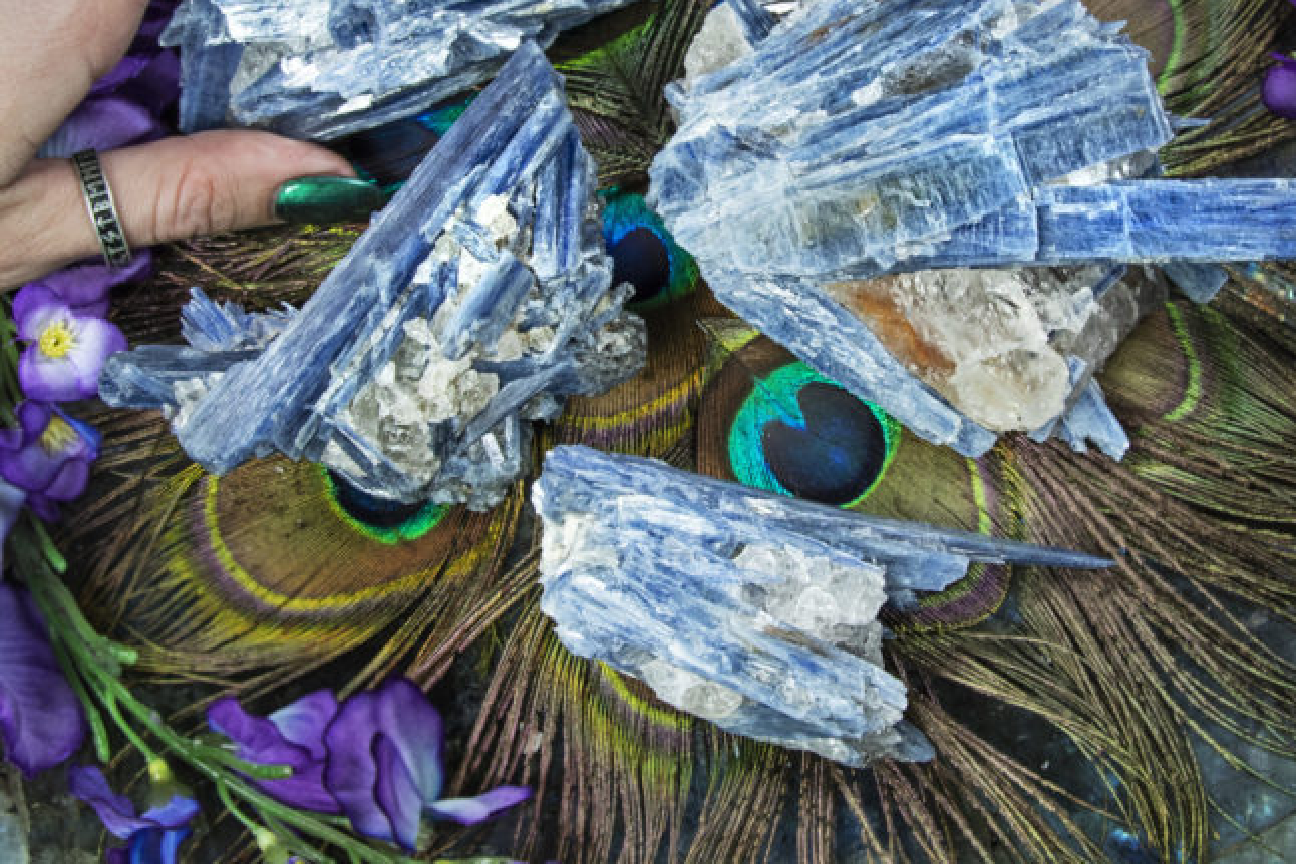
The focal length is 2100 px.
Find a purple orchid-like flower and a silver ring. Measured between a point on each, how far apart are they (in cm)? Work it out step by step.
Purple orchid-like flower: pixel (360, 758), depth ≈ 36.4 cm
Silver ring: pixel (101, 209), depth ≈ 36.9 cm
Gap in the image plane ≈ 10.6 cm
Depth gap = 36.9 - 36.4 = 0.5 cm
Total distance = sqrt(gap in the image plane^2 + depth gap^2) = sqrt(10.6^2 + 0.5^2) = 10.6 cm
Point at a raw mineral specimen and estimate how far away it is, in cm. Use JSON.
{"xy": [955, 187], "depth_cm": 33.9}
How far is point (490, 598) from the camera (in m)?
0.377
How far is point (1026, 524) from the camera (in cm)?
37.6
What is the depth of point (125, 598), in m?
0.382
